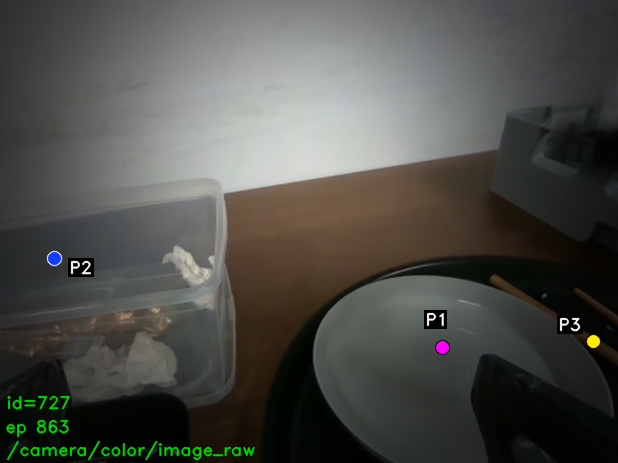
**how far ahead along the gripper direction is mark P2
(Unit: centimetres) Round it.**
30 centimeters

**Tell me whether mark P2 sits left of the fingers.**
yep

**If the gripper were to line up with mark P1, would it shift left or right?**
right

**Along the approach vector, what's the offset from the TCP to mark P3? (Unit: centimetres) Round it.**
17 centimeters

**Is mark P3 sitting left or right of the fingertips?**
right

